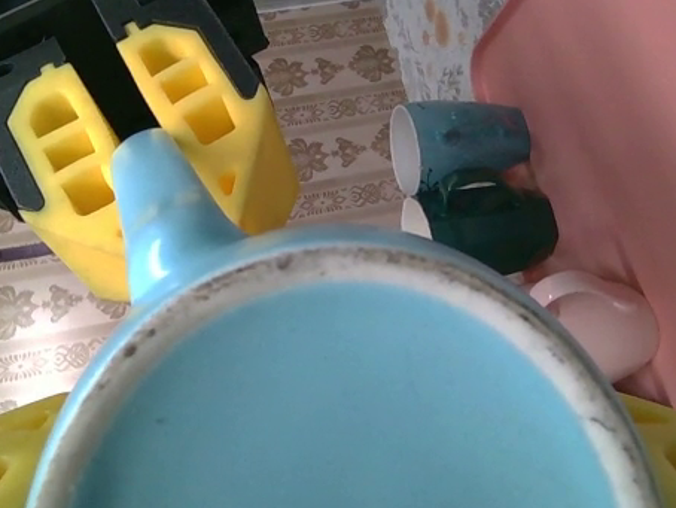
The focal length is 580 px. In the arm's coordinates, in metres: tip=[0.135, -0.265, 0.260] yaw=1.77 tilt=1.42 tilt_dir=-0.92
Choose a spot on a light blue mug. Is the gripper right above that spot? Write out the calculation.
Light blue mug: pixel (331, 397)
Where the gripper would land: right of the image
Error right in the image ≈ 0.010 m (measured parallel to the ground, though from here the point appears left of the landing spot)
Error up in the image ≈ 0.040 m
Image right, in the arm's axes = (cos(yaw), sin(yaw)) = (cos(1.77), sin(1.77)) = (-0.198, 0.980)
Image up, in the arm's axes = (-sin(yaw), cos(yaw)) = (-0.980, -0.198)
Move = error right × image right + error up × image up = 0.010 × (-0.198, 0.980) + 0.040 × (-0.980, -0.198) = (-0.041, 0.002) m
Goal = tip + move = (0.135, -0.265) + (-0.041, 0.002) = (0.094, -0.263) m
Length of the move = √((-0.041)² + 0.002²) = 0.041 m
Lined up (within 0.02 m)? 0.041 ≥ 0.02, so no
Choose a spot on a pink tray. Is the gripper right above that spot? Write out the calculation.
Pink tray: pixel (602, 46)
Where the gripper would land: right of the image
Error right in the image ≈ -0.255 m
Error up in the image ≈ -0.137 m
Image right, in the arm's axes = (cos(yaw), sin(yaw)) = (cos(1.77), sin(1.77)) = (-0.198, 0.980)
Image up, in the arm's axes = (-sin(yaw), cos(yaw)) = (-0.980, -0.198)
Move = error right × image right + error up × image up = -0.255 × (-0.198, 0.980) + (-0.137) × (-0.980, -0.198) = (0.185, -0.223) m
Goal = tip + move = (0.135, -0.265) + (0.185, -0.223) = (0.320, -0.488) m
Length of the move = √(0.185² + (-0.223)²) = 0.290 m
Lined up (within 0.02 m)? 0.290 ≥ 0.02, so no
